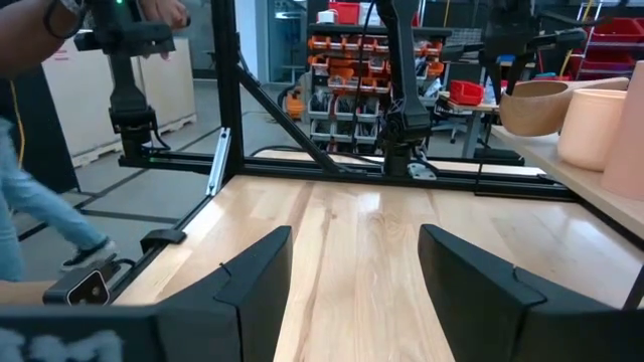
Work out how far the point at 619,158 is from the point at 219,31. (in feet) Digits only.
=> 2.1
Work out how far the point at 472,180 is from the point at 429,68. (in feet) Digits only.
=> 5.3
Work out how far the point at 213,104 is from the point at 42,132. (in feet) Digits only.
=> 9.9
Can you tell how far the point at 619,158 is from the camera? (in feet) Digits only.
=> 1.1
